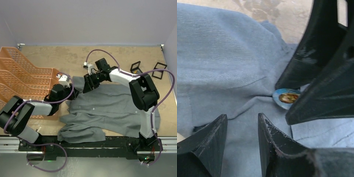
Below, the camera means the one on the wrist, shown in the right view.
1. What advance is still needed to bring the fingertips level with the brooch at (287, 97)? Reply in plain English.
The approach-axis offset between the TCP and the brooch at (287, 97) is 23 millimeters.
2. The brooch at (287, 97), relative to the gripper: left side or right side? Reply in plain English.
The brooch at (287, 97) is positioned to the gripper's right.
